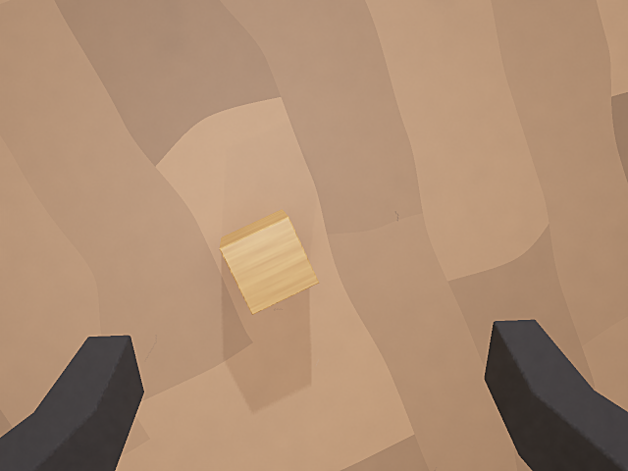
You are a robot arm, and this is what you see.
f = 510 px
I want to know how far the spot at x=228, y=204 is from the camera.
Maybe 18cm.
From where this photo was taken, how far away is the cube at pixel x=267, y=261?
I'd estimate 16cm.
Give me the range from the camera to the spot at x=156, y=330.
18cm from the camera.
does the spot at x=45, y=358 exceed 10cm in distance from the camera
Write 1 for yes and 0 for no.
1
